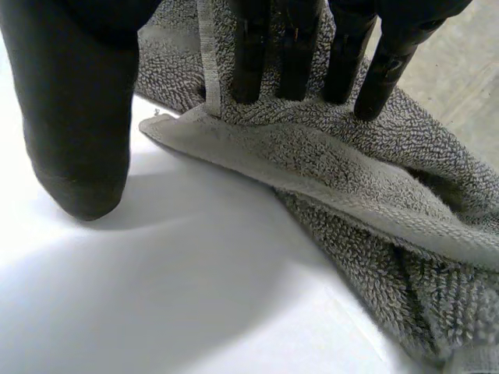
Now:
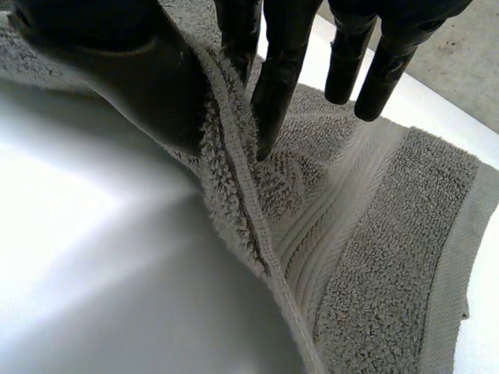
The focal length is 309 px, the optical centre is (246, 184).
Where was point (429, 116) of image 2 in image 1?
out of view
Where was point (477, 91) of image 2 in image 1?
out of view
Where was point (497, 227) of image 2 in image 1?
out of view
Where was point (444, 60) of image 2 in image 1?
out of view
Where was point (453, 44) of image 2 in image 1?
out of view
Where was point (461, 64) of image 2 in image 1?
out of view
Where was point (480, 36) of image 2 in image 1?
out of view
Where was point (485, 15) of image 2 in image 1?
out of view
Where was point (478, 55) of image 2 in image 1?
out of view
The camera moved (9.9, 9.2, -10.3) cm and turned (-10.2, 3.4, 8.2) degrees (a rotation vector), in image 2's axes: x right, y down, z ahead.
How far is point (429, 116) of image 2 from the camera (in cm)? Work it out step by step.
In image 1: out of view, so can't triangulate
Depth by eye ~ 45.2 cm
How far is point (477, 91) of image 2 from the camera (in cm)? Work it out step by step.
In image 1: out of view, so can't triangulate
Depth by eye ~ 53.7 cm
